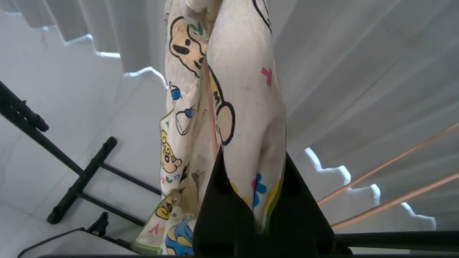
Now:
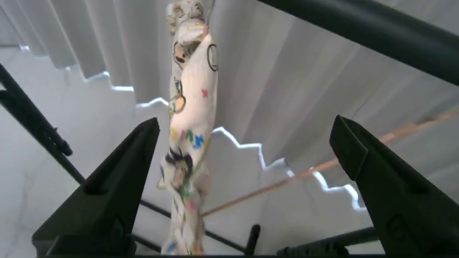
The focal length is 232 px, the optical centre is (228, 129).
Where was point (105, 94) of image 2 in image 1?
[87, 60]
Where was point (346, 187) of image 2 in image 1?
[340, 168]
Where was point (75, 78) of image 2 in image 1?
[54, 40]
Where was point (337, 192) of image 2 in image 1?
[331, 173]
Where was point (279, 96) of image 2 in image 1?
[280, 72]
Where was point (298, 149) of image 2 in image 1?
[296, 129]
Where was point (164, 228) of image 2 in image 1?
[153, 206]
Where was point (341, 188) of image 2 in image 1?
[335, 169]
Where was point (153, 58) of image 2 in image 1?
[141, 22]
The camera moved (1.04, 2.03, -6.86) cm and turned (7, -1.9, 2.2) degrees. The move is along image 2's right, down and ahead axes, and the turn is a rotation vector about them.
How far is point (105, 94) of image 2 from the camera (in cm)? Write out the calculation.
In image 1: (87, 60)
Lens distortion: small
Without the rotation = (87, 60) rotated by (-7, 1.9, -2.2) degrees = (99, 96)
Shift in x = 99 − 105 = -6 px, too small to triangulate
Depth ≈ 133.0 cm
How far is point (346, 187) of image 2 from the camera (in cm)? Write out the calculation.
In image 1: (340, 168)
Lens distortion: small
Without the rotation = (340, 168) rotated by (-7, 1.9, -2.2) degrees = (355, 194)
Shift in x = 355 − 346 = 9 px, too small to triangulate
Depth ≈ 128.1 cm
